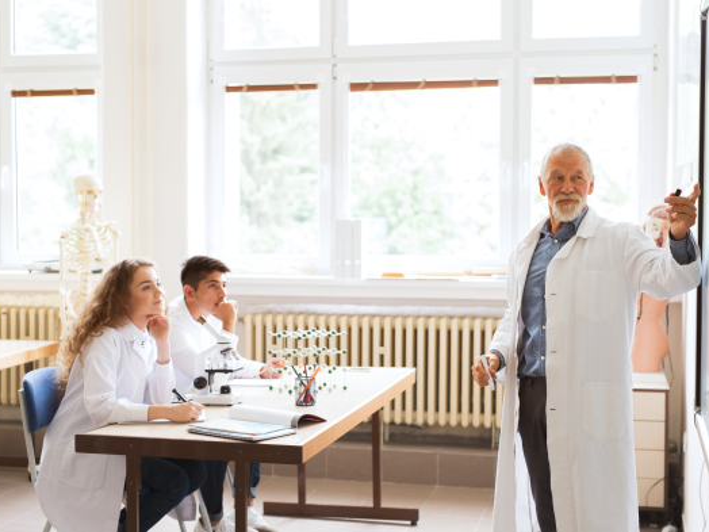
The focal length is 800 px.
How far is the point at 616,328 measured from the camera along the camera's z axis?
2400 mm

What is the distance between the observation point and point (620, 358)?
2.40 metres

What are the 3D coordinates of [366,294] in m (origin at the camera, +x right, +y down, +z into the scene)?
(0.06, 0.16, 4.39)

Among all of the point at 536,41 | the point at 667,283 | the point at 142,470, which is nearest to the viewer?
the point at 667,283

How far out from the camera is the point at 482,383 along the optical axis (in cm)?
251

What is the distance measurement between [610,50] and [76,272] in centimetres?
324

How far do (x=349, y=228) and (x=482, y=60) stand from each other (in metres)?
1.20

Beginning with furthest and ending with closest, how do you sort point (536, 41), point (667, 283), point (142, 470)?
1. point (536, 41)
2. point (142, 470)
3. point (667, 283)

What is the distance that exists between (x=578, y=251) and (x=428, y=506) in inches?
76.7

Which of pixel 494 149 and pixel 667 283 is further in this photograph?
pixel 494 149

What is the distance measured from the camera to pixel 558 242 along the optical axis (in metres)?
2.57

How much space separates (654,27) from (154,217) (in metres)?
2.93

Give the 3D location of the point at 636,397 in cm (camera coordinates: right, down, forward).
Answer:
(127, 59, 356)

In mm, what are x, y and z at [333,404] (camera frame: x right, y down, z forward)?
(-74, 486, 2810)

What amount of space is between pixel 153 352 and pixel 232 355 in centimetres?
30

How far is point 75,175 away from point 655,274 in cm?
382

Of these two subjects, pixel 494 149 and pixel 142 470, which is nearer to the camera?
pixel 142 470

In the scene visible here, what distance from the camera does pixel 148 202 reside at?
4.57 meters

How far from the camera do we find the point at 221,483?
125 inches

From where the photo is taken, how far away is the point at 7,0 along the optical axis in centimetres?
505

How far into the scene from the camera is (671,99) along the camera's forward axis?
3842 millimetres

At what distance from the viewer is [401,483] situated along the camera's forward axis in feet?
14.3

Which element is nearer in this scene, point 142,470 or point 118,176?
point 142,470
